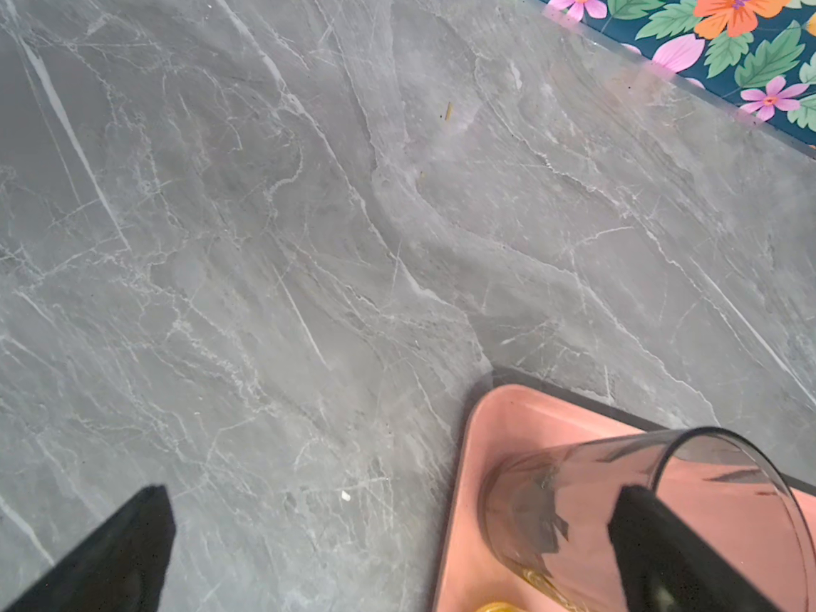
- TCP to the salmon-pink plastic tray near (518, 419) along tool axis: 17 centimetres
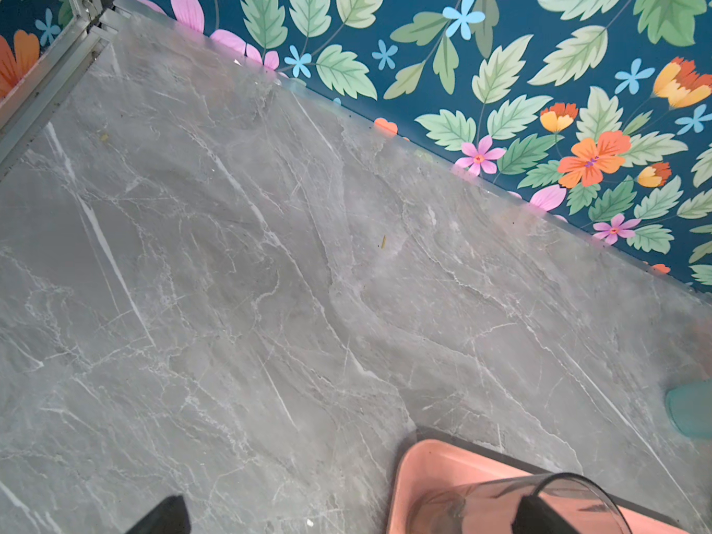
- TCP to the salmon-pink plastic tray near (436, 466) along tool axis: 16 centimetres
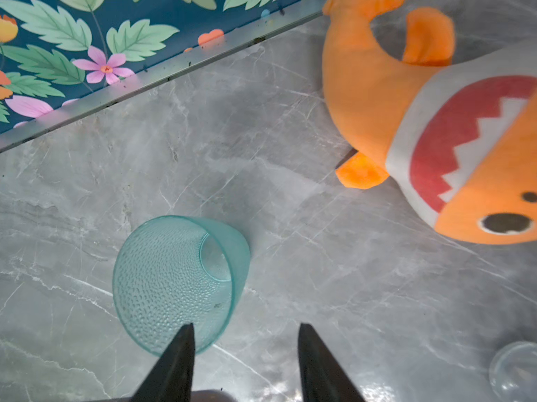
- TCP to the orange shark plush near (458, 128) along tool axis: 9 centimetres
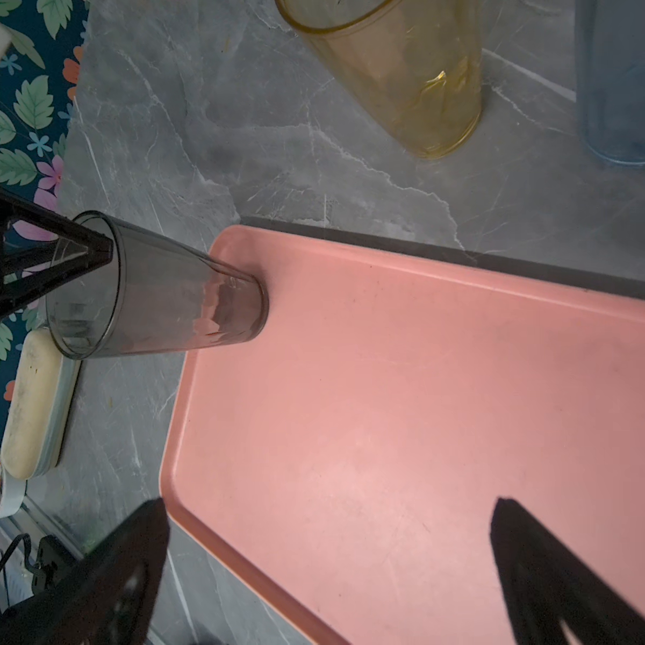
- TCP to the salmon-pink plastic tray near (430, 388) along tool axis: 14 centimetres
